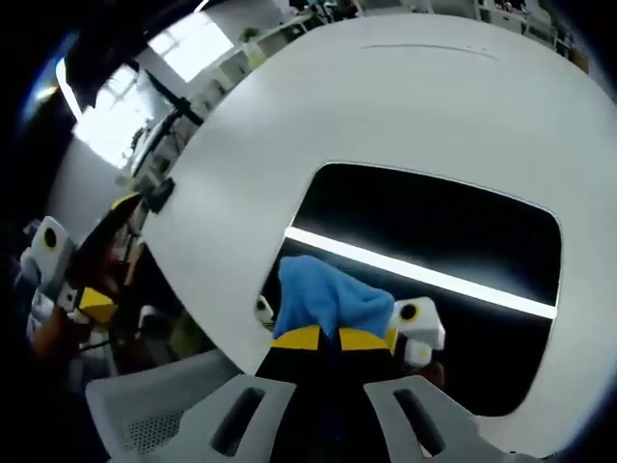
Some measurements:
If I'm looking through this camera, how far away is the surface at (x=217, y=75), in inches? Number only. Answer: 120
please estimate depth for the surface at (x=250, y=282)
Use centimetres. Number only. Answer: 18
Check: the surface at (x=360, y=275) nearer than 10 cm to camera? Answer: No.
